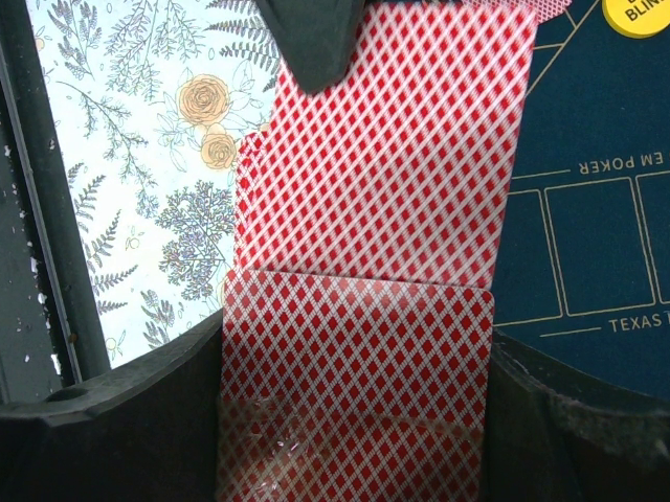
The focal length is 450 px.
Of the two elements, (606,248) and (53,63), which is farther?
(53,63)

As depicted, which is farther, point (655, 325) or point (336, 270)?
point (655, 325)

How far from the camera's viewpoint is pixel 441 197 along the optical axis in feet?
0.337

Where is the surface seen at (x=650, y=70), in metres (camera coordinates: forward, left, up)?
(0.312, -0.223, 0.127)

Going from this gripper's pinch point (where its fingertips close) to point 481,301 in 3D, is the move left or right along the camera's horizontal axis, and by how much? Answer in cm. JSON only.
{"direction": "right", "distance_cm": 2.9}

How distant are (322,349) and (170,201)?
262mm

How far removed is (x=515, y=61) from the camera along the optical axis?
0.325 ft

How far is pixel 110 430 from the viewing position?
0.206 ft

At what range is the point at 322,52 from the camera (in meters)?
0.106

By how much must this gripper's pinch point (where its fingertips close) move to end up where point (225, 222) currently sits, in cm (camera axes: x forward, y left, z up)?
(17.8, 8.1, 4.1)

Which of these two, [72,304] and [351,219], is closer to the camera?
[351,219]

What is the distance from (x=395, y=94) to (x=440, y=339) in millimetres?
57

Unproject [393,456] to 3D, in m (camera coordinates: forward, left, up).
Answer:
(0.100, -0.013, -0.046)

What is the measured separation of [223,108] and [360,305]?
27.5cm

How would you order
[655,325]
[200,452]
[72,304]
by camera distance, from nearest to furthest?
[200,452] < [655,325] < [72,304]

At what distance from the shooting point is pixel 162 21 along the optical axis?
0.346 metres

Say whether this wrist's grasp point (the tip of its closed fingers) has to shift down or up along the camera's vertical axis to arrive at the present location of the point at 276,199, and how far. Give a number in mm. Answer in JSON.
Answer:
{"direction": "up", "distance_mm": 33}

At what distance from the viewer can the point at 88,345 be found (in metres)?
0.327

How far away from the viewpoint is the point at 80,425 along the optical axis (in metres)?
0.056

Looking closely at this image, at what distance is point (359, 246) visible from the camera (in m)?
0.106

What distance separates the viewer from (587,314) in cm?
29.8

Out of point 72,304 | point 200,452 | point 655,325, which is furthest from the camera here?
point 72,304

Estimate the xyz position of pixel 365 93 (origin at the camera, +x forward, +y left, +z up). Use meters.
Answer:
(0.108, -0.007, 0.038)

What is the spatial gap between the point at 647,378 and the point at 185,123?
366 millimetres

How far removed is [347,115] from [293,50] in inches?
0.77

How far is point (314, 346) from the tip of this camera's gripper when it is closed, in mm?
45
